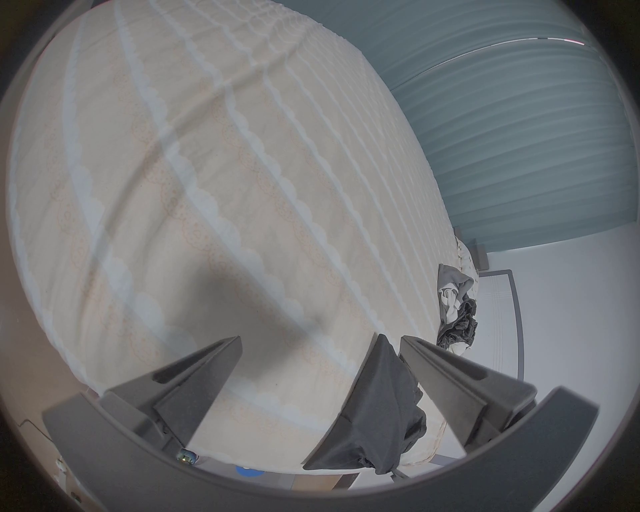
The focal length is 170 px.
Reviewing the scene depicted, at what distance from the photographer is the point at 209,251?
110mm

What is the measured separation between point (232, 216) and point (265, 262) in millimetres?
45

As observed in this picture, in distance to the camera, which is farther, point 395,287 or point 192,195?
point 395,287

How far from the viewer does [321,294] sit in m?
0.17

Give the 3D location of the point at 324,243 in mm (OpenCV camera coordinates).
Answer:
(6, -13, 188)

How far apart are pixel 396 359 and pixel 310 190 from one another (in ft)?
0.93

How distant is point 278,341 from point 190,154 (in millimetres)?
167

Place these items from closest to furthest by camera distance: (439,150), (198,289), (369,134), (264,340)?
(198,289), (264,340), (369,134), (439,150)

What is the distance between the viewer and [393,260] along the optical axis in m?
0.30

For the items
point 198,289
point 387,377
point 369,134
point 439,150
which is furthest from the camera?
point 439,150

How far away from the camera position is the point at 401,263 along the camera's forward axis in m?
0.32

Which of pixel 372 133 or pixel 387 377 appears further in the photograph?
pixel 372 133

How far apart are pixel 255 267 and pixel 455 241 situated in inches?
59.09

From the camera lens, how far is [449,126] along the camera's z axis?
2.969 ft

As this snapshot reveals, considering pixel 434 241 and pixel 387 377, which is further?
pixel 434 241

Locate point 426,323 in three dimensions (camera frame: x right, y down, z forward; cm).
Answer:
(28.8, 18.1, 39.9)

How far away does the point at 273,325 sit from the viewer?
0.440 feet

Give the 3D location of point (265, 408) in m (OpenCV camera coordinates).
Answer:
(-0.044, 0.127, 0.112)

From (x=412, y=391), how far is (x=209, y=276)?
386 millimetres

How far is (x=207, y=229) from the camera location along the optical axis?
11.1cm

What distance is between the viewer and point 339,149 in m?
0.24

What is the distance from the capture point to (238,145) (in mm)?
133

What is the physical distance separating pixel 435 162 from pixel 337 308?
1.57m
